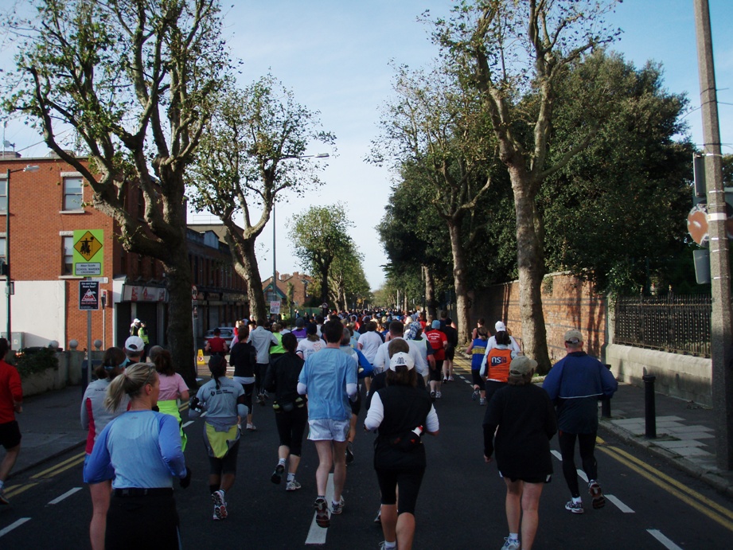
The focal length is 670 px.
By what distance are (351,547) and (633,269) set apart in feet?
46.7

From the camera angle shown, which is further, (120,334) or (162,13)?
(120,334)

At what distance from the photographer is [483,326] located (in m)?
14.6

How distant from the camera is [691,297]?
45.7 feet

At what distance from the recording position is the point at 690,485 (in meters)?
7.61

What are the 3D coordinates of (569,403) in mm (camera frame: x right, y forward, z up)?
(1998, 6638, -1269)

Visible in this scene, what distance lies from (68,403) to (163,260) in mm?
4445

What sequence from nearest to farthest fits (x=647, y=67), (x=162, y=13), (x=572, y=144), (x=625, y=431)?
1. (x=625, y=431)
2. (x=162, y=13)
3. (x=572, y=144)
4. (x=647, y=67)

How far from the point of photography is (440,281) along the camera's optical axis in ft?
160

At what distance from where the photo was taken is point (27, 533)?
6.12m

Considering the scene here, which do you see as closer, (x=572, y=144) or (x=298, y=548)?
(x=298, y=548)

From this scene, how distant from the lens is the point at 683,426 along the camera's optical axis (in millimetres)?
10776

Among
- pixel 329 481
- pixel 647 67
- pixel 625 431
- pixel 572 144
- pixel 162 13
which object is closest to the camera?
pixel 329 481

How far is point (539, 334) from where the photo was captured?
18.6m

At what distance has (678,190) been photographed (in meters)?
28.7

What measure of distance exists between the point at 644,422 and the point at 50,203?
101 ft

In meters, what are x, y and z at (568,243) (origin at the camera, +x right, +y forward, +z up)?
(6.62, 22.08, 1.02)

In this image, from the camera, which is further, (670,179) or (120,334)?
(120,334)

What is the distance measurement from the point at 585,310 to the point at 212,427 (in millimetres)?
16595

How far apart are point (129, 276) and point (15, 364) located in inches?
780

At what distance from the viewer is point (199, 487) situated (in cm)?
780

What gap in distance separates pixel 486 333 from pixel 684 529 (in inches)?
296

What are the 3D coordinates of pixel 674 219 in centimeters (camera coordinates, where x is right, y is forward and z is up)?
(1208, 2646, 218)
